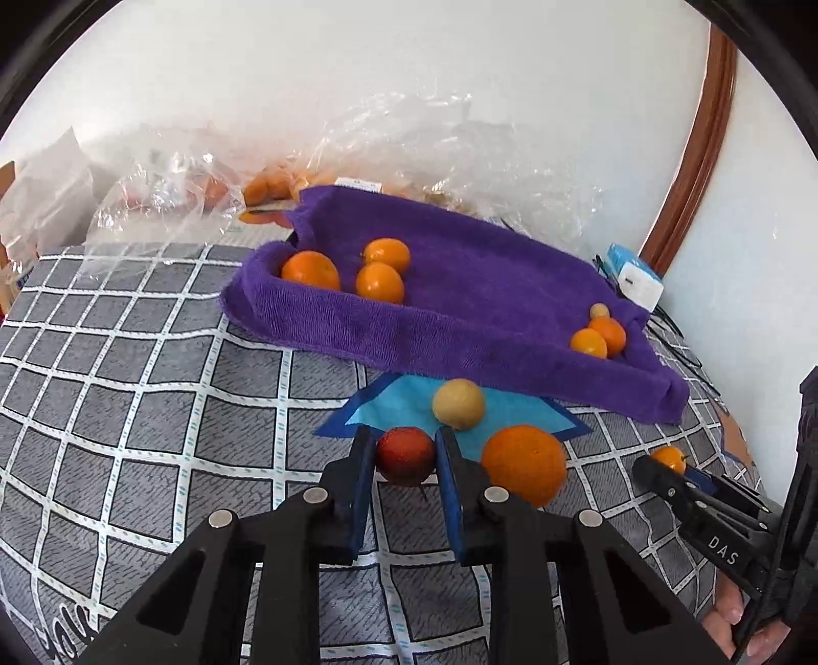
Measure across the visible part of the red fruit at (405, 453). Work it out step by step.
True size ≈ 2.2 cm
Edges: (405, 426), (405, 486)
Size in the image = 486 - 426 = 60 px
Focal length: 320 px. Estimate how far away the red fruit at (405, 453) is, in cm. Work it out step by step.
Distance from the camera = focal length × true size / size in the image = 320 × 2.2 / 60 = 11.7 cm
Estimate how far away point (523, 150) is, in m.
0.374
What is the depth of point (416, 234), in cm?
31.0
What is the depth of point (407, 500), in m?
0.127
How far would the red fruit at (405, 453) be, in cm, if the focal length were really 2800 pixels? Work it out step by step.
Distance from the camera = focal length × true size / size in the image = 2800 × 2.2 / 60 = 102.7 cm
